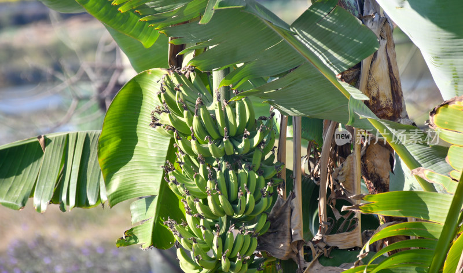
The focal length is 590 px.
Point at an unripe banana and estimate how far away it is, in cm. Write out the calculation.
Location: (220, 115)
Endpoints: (217, 92), (223, 136)
Span in pixels = √((223 − 217)² + (136 − 92)²) = 44 px
True span ≈ 14.2 cm
Distance from the camera = focal length × true span ÷ span in pixels = 590 × 14.2 ÷ 44 = 190.4 cm
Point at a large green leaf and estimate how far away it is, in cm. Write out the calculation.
Location: (133, 141)
Endpoints: (125, 200), (141, 72)
Span in pixels = √((141 − 125)² + (200 − 72)²) = 129 px
True span ≈ 48.3 cm
Distance from the camera = focal length × true span ÷ span in pixels = 590 × 48.3 ÷ 129 = 220.9 cm
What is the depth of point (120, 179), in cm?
220.8
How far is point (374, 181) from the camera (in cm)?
210.4
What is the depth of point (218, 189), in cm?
182.2
